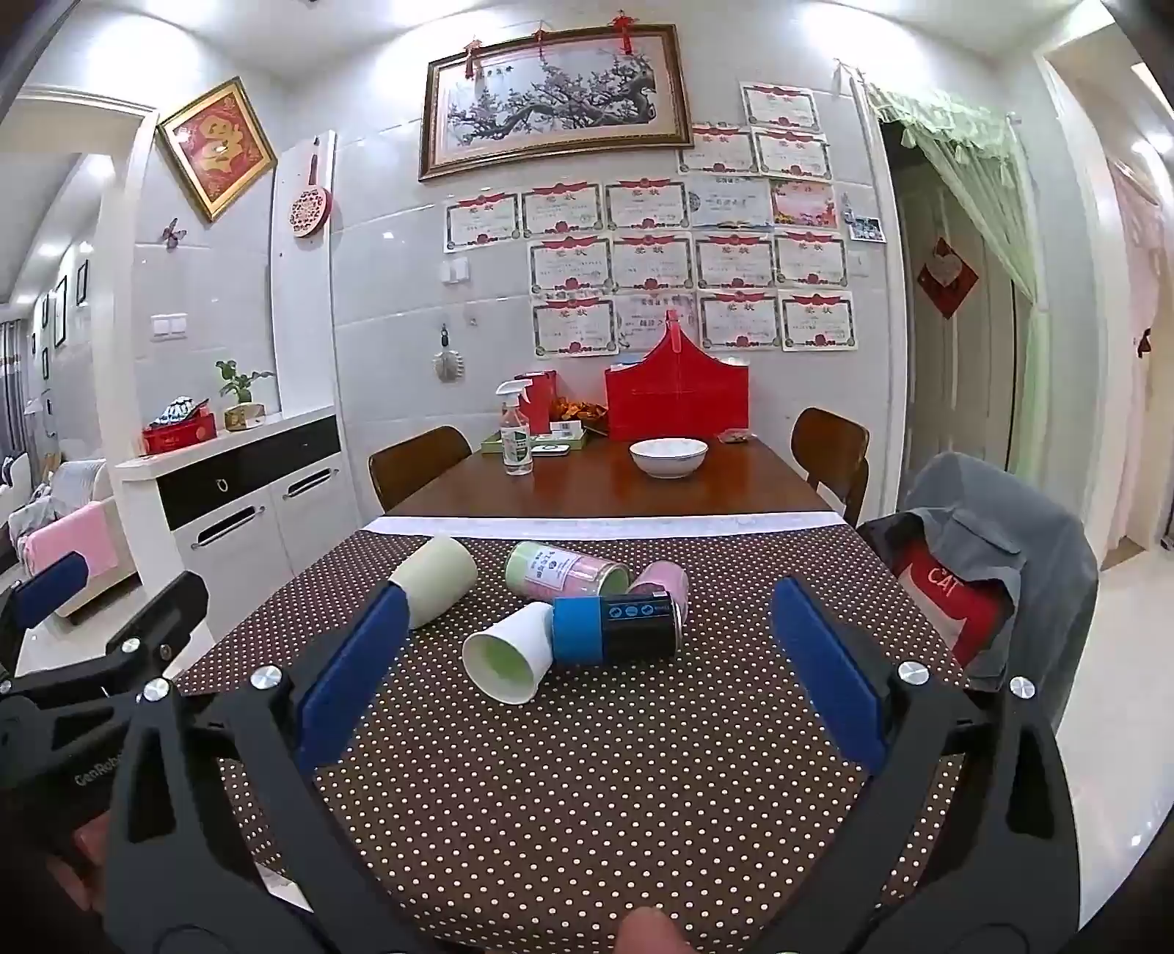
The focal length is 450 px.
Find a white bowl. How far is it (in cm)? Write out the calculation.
Position in the image: (666, 459)
Edge pixels: (633, 458), (704, 458)
Apparent size = 704 - 633 = 71 px
True size ≈ 14.9 cm
Depth = focal length * true size / apparent size = 450 * 14.9 / 71 = 94.4 cm
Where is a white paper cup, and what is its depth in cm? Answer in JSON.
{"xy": [507, 660], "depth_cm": 37.3}
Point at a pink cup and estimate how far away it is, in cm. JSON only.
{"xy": [662, 577], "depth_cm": 44.5}
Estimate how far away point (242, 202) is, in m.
1.26
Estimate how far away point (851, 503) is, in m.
0.96
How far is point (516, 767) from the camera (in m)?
0.28
